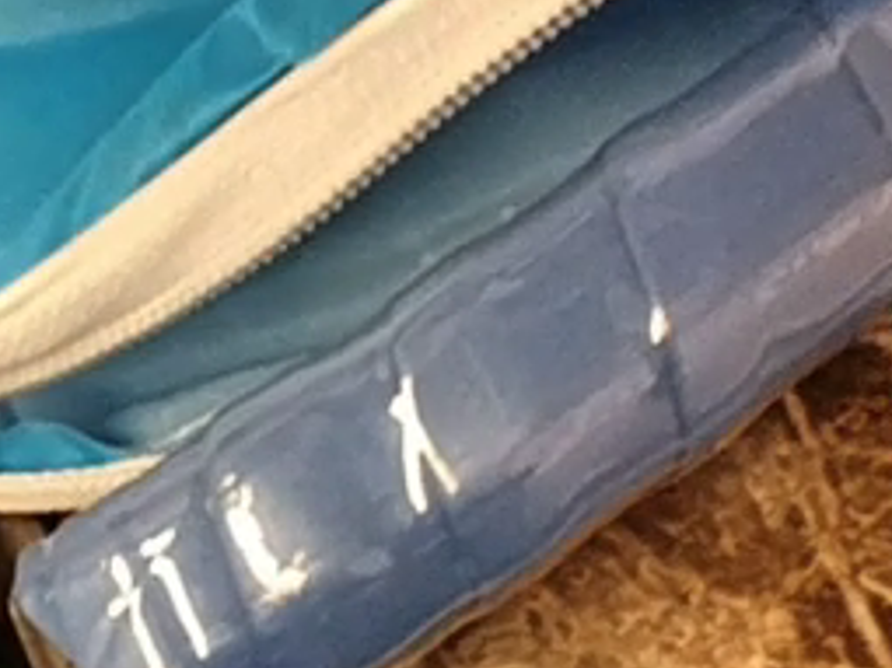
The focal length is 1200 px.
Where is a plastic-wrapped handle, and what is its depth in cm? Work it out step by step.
Pixel: (372, 498)
Edges: (630, 131), (802, 373)
Span in the image = sqrt((802 - 630)^2 + (373 - 131)^2) = 297 px
Real span ≈ 2.5 cm
Depth = focal length * real span / span in the image = 1200 * 2.5 / 297 = 10.1 cm
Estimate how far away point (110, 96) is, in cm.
12.7
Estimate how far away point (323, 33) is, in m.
0.105
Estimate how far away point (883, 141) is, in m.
0.089
